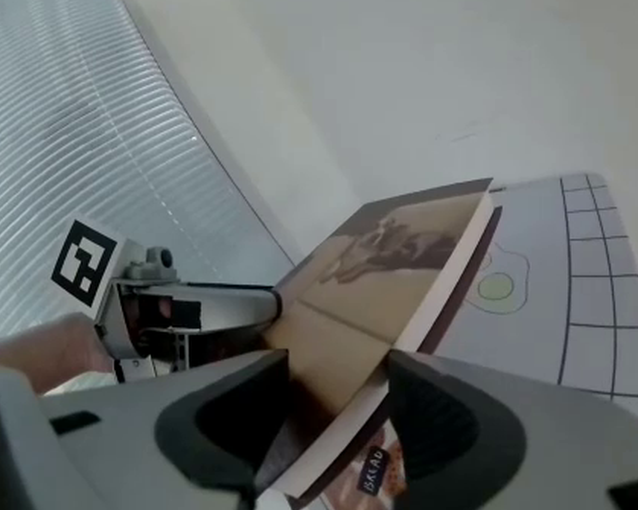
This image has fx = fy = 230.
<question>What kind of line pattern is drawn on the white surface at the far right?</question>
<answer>A grid of dark lines</answer>
<question>Pixel 338,376 — depth?</question>
<answer>9.7 cm</answer>
<question>What's the z-distance of the spot at 382,265 from the camera?</question>
<answer>12.5 cm</answer>
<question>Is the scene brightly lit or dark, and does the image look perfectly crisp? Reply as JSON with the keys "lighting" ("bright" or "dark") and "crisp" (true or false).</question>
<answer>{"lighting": "bright", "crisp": false}</answer>
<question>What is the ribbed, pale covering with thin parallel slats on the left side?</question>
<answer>Window blinds</answer>
